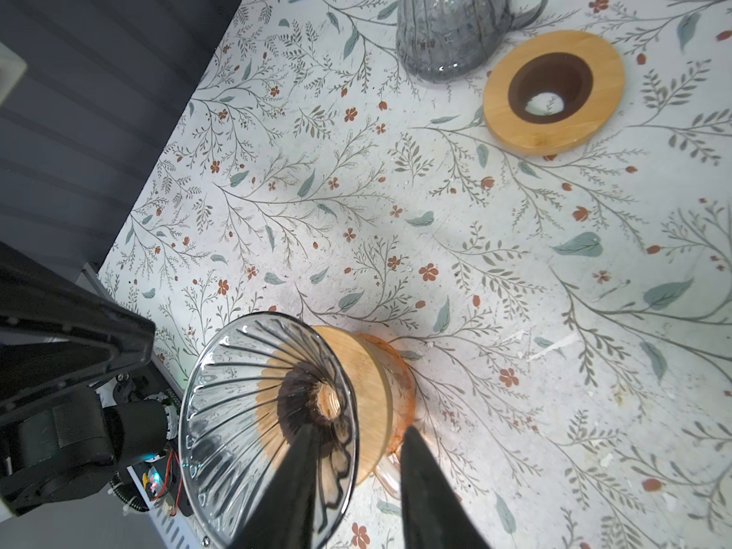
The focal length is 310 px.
Q: Which lies at the greater depth: pixel column 184, row 230 or pixel column 291, row 529?
A: Pixel column 184, row 230.
Q: For pixel column 293, row 38 and pixel column 78, row 263, whose distance to the camera is larger?
A: Pixel column 78, row 263.
Q: Need depth of pixel column 632, row 91 from the camera.
A: ~25.4 centimetres.
Q: Checking: how far is pixel column 72, row 489 from my camera right now?
A: ~26.7 centimetres.
Q: How far is pixel column 335, row 61 from where the picture was taken?
A: ~37.4 centimetres.
